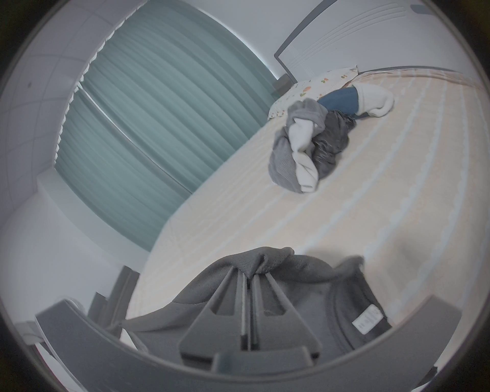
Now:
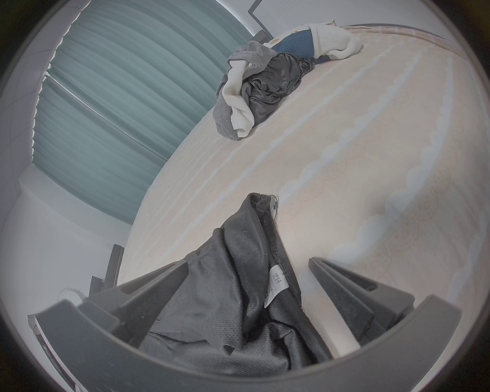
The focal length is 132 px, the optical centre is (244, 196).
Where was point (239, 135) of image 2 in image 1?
[303, 189]
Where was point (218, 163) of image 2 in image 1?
[282, 214]
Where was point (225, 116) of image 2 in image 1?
[291, 171]
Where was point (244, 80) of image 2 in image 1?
[311, 140]
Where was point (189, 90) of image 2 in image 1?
[219, 128]
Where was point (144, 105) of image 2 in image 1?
[175, 137]
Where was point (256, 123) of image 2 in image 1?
[319, 180]
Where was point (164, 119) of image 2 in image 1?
[193, 153]
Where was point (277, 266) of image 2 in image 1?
[372, 305]
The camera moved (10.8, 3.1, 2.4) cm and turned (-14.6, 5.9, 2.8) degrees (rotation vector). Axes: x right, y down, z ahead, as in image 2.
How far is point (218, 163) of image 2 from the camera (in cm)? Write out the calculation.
Same point in image 1: (282, 214)
Lens distortion: small
Corrected for the turn = (282, 214) rotated by (14.6, -5.9, -2.8) degrees = (268, 179)
Shift in x = 268 - 218 = 50 px
Pixels from centre = 268 - 244 = 24 px
Depth = (focal length * move right - pixels from centre * move ahead) / shift = (132 * 10.8 - 24 * 2.4) / 50 = (1425.6 - 57.6) / 50 = 1368 / 50 = 27.4 cm
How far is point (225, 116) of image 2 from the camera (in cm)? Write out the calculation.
Same point in image 1: (291, 171)
Lens distortion: too large to triangulate
Estimated depth ≈ 23.9 cm
